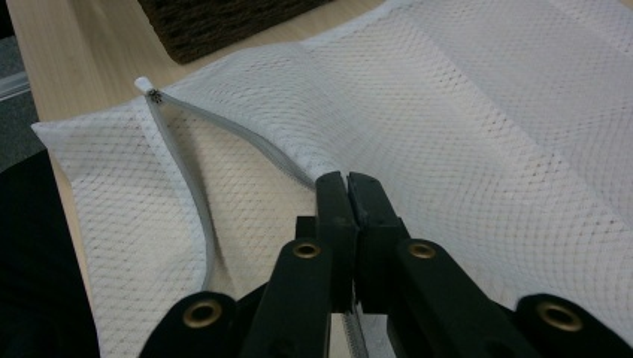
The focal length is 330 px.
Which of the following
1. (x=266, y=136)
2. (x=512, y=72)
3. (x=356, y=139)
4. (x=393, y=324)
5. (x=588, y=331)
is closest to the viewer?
(x=588, y=331)

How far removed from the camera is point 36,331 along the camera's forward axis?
0.758 ft

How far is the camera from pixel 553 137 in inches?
9.36

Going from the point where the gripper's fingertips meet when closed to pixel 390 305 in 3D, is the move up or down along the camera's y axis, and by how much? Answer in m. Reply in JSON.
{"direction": "down", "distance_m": 0.024}

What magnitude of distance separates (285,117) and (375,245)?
0.152 meters

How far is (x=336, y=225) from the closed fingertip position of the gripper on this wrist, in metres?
0.033

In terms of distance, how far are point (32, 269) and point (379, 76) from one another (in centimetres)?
33.0

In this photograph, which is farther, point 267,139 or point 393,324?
point 267,139

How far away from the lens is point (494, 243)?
0.203m

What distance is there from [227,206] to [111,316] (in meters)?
0.091

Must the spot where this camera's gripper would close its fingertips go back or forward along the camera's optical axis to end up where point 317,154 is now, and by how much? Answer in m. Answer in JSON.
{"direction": "forward", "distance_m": 0.082}

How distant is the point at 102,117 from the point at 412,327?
231 millimetres

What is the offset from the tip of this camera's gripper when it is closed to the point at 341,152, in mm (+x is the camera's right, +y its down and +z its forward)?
(8, -24, 104)

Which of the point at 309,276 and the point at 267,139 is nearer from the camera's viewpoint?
the point at 309,276

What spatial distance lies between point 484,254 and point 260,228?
0.141 m

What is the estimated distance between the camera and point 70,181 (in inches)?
8.99

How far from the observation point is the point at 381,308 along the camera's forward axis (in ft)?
0.263

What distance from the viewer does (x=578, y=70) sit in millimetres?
268

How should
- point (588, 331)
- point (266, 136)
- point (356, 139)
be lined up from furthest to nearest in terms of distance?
1. point (356, 139)
2. point (266, 136)
3. point (588, 331)

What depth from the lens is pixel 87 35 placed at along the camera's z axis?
0.981ft

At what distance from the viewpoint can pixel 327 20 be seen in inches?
11.87

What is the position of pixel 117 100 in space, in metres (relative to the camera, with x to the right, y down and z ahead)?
(-0.162, -0.064, 0.263)

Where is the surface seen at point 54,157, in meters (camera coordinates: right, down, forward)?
(-0.194, -0.016, 0.239)

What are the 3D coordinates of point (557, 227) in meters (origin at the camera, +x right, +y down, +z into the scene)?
(0.155, 0.031, 0.207)

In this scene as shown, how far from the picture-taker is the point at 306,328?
5.0cm

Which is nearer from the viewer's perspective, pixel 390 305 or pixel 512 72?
pixel 390 305

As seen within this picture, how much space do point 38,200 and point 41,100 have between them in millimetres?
95
